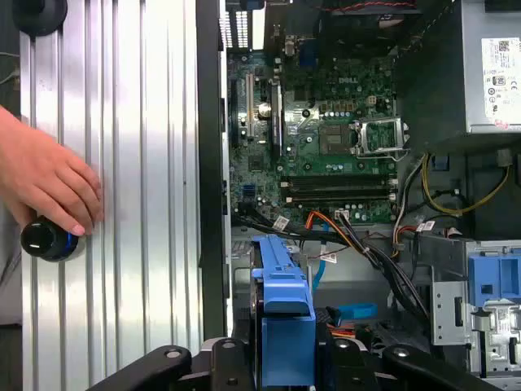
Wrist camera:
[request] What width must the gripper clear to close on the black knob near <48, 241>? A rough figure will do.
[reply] 4 centimeters.
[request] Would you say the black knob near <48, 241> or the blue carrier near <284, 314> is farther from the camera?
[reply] The black knob.
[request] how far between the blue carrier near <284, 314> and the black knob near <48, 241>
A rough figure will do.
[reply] 40 centimeters.
